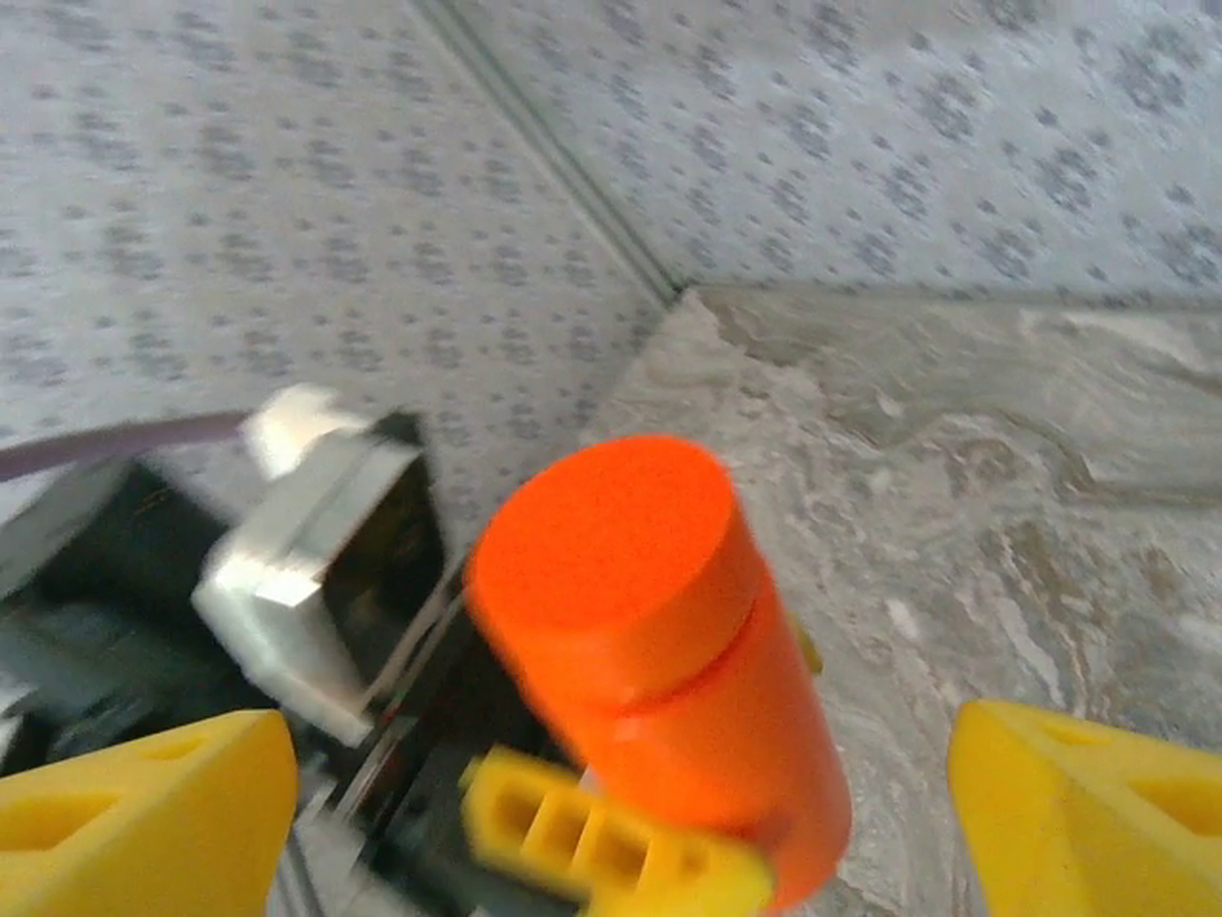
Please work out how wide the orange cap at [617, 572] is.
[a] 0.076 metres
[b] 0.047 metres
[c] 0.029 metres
b
